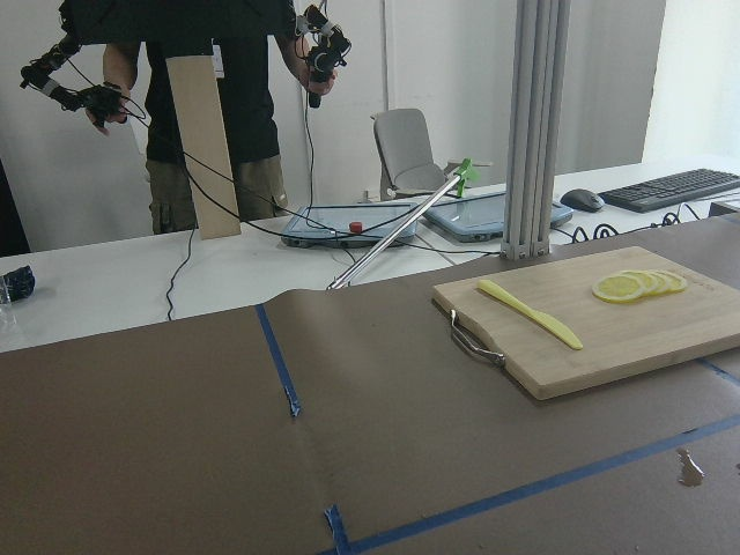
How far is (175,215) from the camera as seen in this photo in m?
1.568

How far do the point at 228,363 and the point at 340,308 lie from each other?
16.5 centimetres

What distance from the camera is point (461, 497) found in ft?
1.312

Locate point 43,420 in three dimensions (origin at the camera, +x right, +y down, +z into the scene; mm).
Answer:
(-310, 133, 508)

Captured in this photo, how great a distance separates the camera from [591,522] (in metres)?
0.374

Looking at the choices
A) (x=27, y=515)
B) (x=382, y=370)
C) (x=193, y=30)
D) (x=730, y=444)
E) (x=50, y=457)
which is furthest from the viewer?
(x=193, y=30)

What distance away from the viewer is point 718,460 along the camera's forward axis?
41.9 centimetres

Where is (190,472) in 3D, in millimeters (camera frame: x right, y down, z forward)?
(-147, 156, 438)

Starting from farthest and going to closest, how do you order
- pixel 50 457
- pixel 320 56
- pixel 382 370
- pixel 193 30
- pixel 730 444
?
pixel 320 56 → pixel 193 30 → pixel 382 370 → pixel 50 457 → pixel 730 444

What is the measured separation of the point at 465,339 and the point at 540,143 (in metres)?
0.304

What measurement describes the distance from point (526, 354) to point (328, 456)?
223 millimetres

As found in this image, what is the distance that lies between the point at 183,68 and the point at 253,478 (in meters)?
0.947

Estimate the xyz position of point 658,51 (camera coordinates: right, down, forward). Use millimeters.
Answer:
(1203, -958, 2237)

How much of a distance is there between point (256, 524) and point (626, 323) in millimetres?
428

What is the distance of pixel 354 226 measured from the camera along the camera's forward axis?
1.139 meters

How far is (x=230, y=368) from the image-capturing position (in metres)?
0.572

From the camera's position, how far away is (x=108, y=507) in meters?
0.408

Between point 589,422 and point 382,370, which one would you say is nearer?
point 589,422

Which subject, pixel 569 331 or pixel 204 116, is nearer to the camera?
pixel 569 331

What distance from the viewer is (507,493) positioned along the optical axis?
40.1 centimetres

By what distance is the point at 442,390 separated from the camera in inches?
20.45

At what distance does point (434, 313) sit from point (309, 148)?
2053mm
